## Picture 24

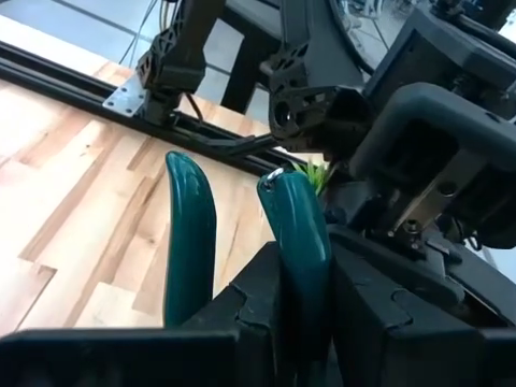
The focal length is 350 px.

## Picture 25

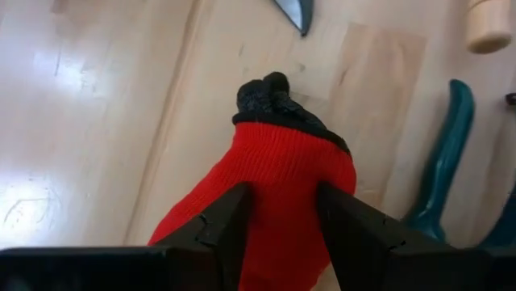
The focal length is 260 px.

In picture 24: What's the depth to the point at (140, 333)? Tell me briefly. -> Roughly 3.6 centimeters from the viewpoint.
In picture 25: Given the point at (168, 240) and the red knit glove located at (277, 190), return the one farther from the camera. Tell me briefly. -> The red knit glove located at (277, 190) is more distant.
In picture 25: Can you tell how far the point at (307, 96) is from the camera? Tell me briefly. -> It's 15.1 centimeters away.
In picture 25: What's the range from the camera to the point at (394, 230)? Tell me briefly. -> I'd estimate 6.6 centimeters.
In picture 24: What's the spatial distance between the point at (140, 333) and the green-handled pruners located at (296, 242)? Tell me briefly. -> roughly 5.6 centimeters
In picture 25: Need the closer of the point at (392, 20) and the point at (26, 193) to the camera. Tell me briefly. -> The point at (392, 20) is in front.
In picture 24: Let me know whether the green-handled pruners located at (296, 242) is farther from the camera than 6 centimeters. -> Yes.
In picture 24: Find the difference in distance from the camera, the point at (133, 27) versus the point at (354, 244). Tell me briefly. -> Roughly 252.6 centimeters.
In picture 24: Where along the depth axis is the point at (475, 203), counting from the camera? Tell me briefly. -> It's about 12.6 centimeters away.
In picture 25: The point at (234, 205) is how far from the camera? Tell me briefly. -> Close to 8.2 centimeters.
